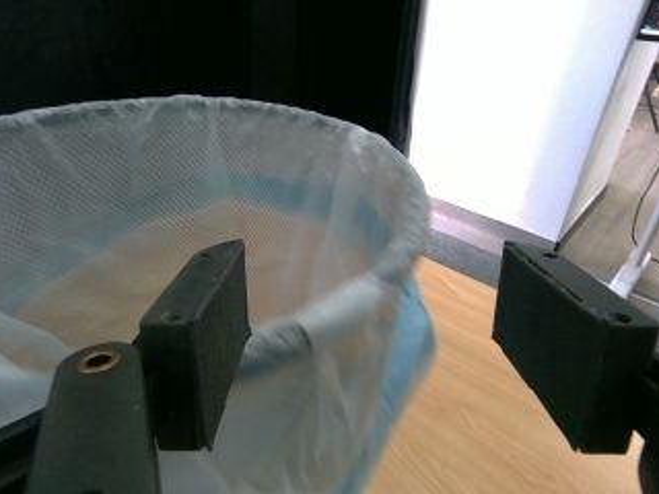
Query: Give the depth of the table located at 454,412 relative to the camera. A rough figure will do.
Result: Roughly 0.42 m
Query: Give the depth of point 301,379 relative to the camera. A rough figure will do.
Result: Roughly 0.12 m
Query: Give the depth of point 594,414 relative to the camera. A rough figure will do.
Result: Roughly 0.07 m
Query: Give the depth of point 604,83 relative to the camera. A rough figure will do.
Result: Roughly 1.47 m
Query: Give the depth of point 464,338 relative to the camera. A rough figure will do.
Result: Roughly 0.50 m
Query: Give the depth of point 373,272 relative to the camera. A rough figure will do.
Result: Roughly 0.14 m
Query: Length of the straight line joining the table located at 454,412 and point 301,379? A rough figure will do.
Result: Roughly 0.34 m
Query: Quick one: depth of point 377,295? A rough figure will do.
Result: Roughly 0.13 m
